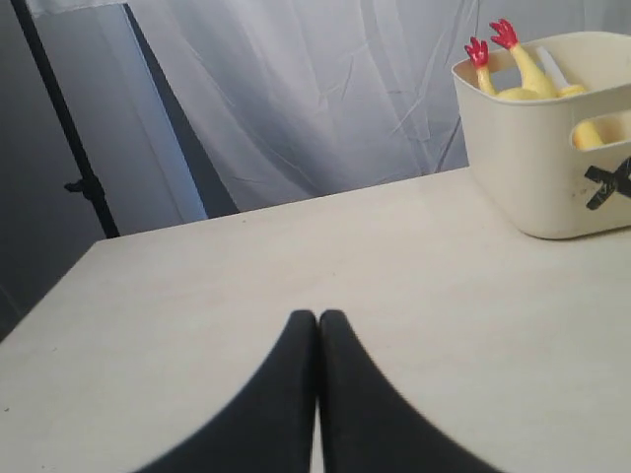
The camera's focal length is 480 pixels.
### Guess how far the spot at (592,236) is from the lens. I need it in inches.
~19.2 inches

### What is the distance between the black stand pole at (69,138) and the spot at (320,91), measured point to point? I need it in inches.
~16.5 inches

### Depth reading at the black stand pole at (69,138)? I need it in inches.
~31.2 inches

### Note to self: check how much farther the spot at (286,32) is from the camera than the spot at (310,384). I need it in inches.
~27.6 inches

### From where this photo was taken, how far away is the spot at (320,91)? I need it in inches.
~32.9 inches

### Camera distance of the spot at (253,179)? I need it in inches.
~39.5 inches

